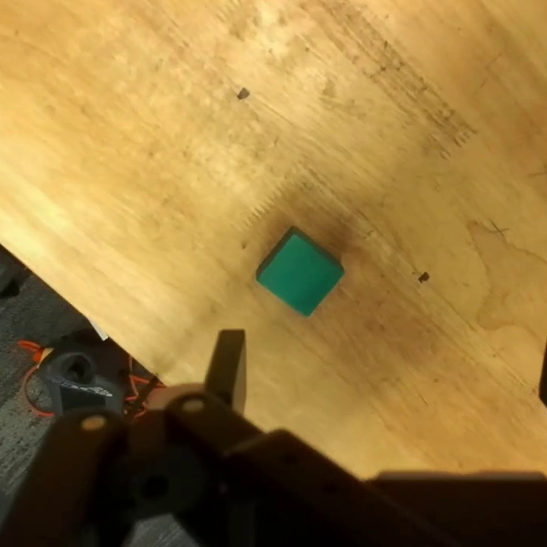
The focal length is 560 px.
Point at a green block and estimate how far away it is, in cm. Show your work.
Position in the image: (301, 274)
Edge pixels: (272, 250), (327, 294)
Apparent size = √((327 − 272)² + (294 − 250)²) = 70 px
Actual size ≈ 3.6 cm
Distance from the camera = focal length × actual size / apparent size = 560 × 3.6 / 70 = 28.8 cm
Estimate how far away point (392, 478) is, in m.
0.10
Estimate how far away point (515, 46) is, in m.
0.28
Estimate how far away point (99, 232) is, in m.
0.30
